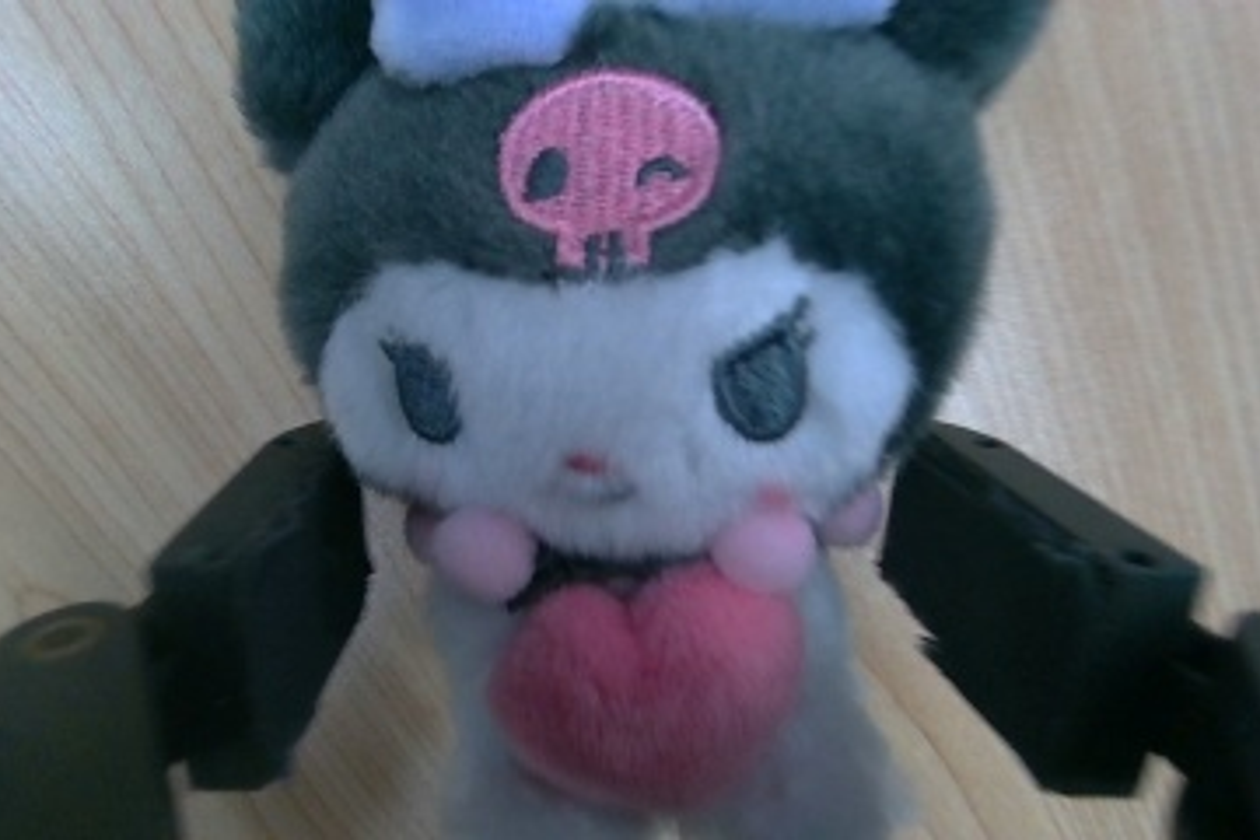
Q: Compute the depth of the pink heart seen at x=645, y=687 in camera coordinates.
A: 6.0 cm
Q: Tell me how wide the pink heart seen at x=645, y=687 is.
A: 2.2 cm
